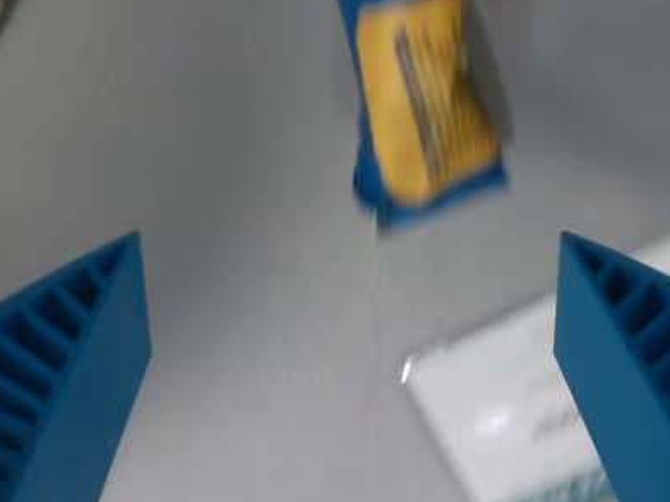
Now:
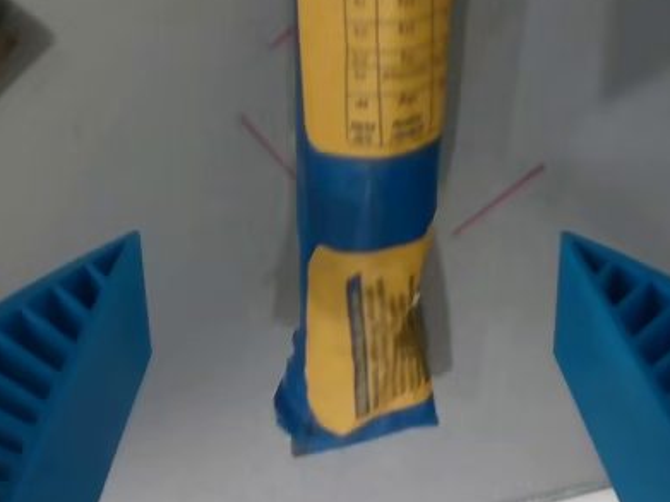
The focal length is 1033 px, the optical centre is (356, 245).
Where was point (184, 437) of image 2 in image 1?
[280, 252]
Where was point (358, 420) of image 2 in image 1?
[432, 186]
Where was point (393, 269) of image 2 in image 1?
[433, 12]
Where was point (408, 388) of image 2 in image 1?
[473, 141]
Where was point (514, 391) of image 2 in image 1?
[582, 145]
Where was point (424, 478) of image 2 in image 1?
[512, 251]
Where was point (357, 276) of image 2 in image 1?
[402, 31]
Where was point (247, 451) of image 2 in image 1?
[341, 255]
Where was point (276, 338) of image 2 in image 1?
[345, 137]
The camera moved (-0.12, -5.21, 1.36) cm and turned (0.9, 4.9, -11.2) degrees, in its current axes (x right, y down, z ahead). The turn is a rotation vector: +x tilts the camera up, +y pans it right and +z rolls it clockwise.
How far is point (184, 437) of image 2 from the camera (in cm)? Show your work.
Same point in image 1: (280, 252)
Lens distortion: small
With the camera's turn undone = (280, 252) rotated by (-0.9, -4.9, 11.2) degrees = (189, 245)
Shift in y = 245 - 437 = -192 px
Pixels from centre = 245 - 245 = 0 px
Depth = (focal length * move down - pixels from centre * move ahead) / shift = (1033 * (-5.21) - 0 * 1.36) / (-192) = (-5381.93 - 0) / (-192) = -5381.93 / (-192) = 28.0 cm
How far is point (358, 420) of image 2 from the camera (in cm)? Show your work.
Same point in image 1: (432, 186)
Lens distortion: small
With the camera's turn undone = (432, 186) rotated by (-0.9, -4.9, 11.2) degrees = (352, 210)
Shift in y = 210 - 420 = -210 px
Pixels from centre = 210 - 245 = -35 px
Depth = (focal length * move down - pixels from centre * move ahead) / shift = (1033 * (-5.21) - (-35) * 1.36) / (-210) = (-5381.93 - (-47.6)) / (-210) = -5334.33 / (-210) = 25.4 cm
